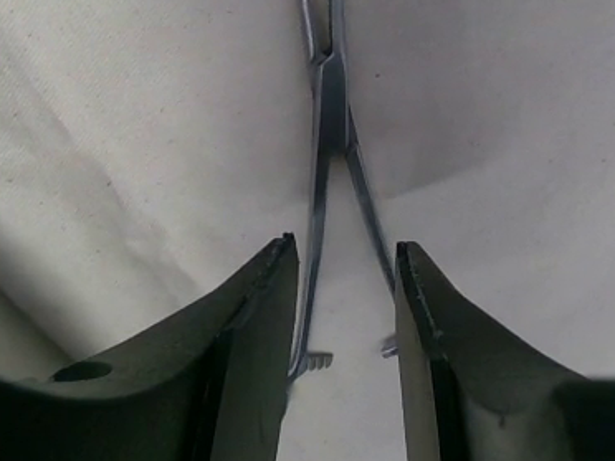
the surface at 415,362/the surface at 0,342 farther from lens ... the surface at 0,342
3D distance between the surface at 296,197 and the surface at 467,96 ... 0.048 m
line length the surface at 581,61 to the surface at 0,342 ... 0.155 m
the surface at 4,392 z distance from camera ... 0.041 m
Euclidean the surface at 415,362–the surface at 96,126 ... 0.095 m
the surface at 467,96 camera range ... 0.150 m
